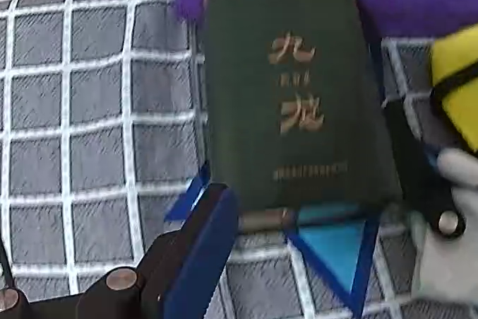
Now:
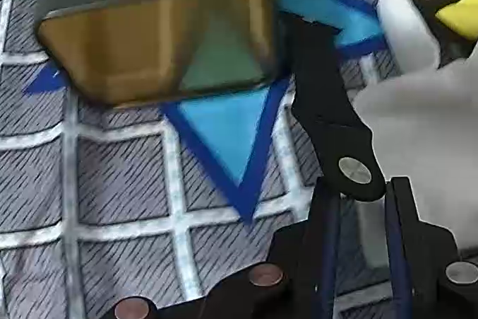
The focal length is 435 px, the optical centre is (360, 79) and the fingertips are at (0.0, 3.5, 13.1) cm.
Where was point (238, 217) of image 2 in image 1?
[352, 314]
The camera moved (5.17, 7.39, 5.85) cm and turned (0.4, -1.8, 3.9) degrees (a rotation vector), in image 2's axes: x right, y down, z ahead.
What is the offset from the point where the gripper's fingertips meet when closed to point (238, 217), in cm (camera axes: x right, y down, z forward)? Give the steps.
Same point in image 1: (352, 314)
Lens distortion: large, but it has little effect on this depth
With the camera's turn undone = (352, 314) rotated by (-0.4, 1.8, -3.9) degrees = (382, 318)
Disparity in x = 382 - 238 = 144 px
Pixels from centre = 382 - 360 = 22 px
Depth = (focal length * move right - pixels from centre * move ahead) / disparity = (435 * 5.17 - 22 * 5.85) / 144 = (2248.95 - 128.7) / 144 = 2120.25 / 144 = 14.7 cm
Right of the camera ≈ -4.4 cm
Down from the camera ≈ 5.0 cm
From the fingertips = (right, down, depth) - fingertips = (-4.4, 5.0, 14.7) - (0.0, 3.5, 13.1) = (-4.4, 1.5, 1.6) cm
Between the fingers? no
